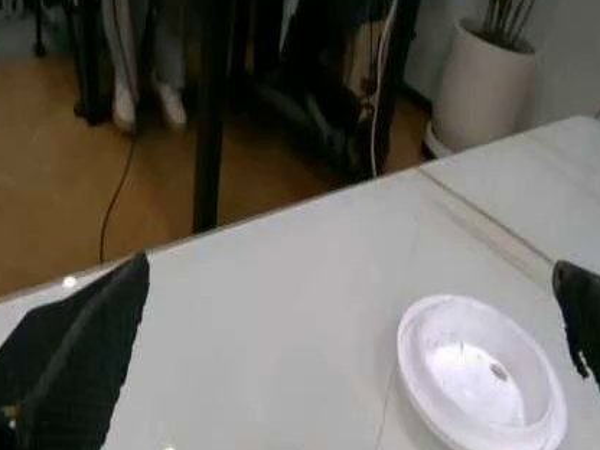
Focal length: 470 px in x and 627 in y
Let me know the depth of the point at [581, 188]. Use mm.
Approx. 474mm.
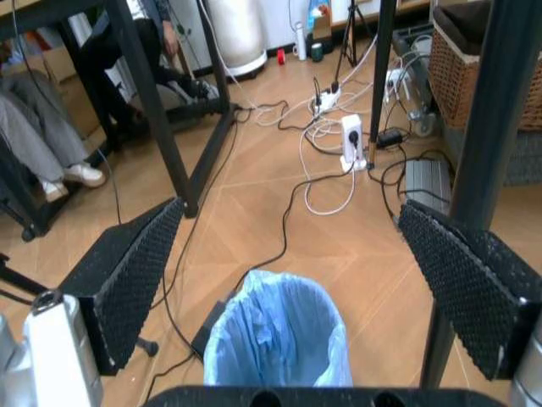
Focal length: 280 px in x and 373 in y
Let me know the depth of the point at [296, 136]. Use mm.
Approx. 1426mm.
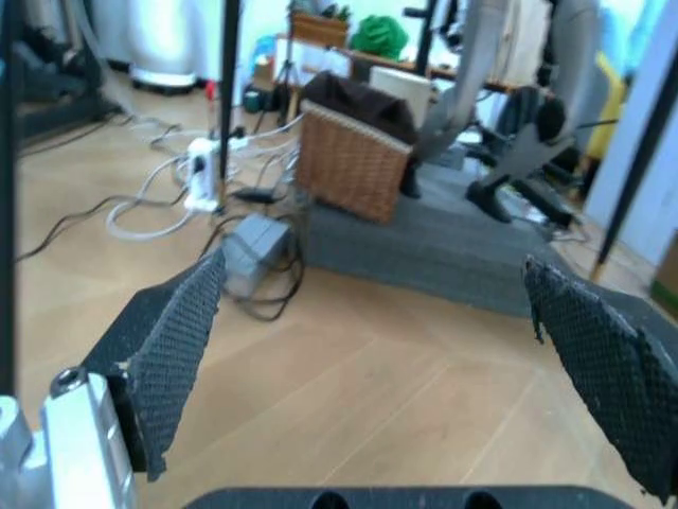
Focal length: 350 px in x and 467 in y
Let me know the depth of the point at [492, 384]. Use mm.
Approx. 747mm.
